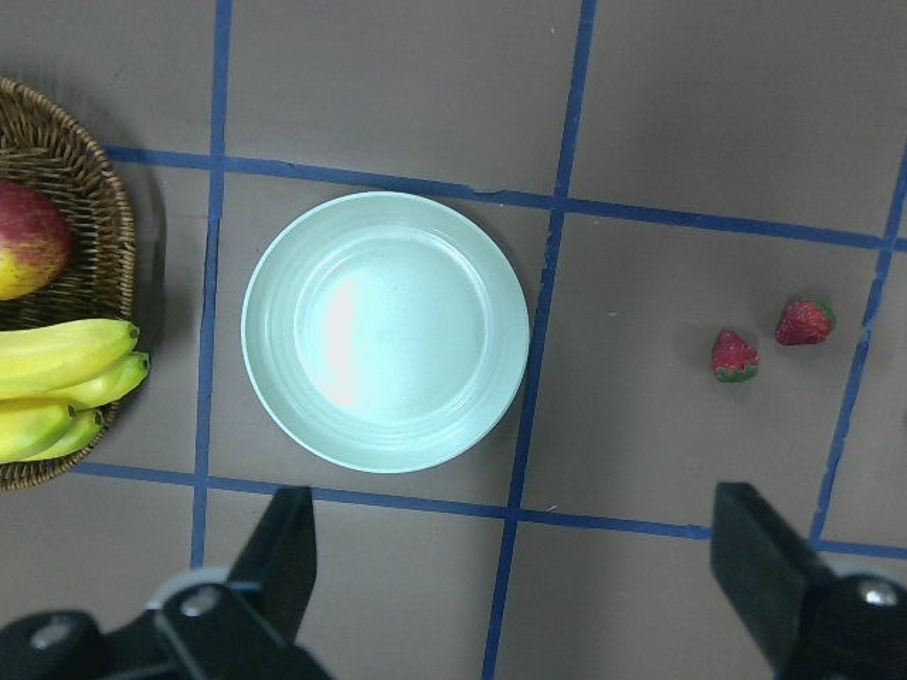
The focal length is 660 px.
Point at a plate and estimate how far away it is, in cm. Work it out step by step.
Location: (386, 319)
Endpoints: (241, 332), (527, 332)
Apparent size = 527 - 241 = 286 px
Real size: about 19.5 cm
Depth = focal length * real size / apparent size = 660 * 19.5 / 286 = 45.0 cm
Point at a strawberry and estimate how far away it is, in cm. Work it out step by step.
Location: (734, 357)
Endpoints: (735, 332), (735, 381)
Apparent size = 381 - 332 = 49 px
Real size: about 3.6 cm
Depth = focal length * real size / apparent size = 660 * 3.6 / 49 = 48.5 cm
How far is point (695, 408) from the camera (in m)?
0.495
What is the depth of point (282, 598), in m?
0.120
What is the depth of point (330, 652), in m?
0.532
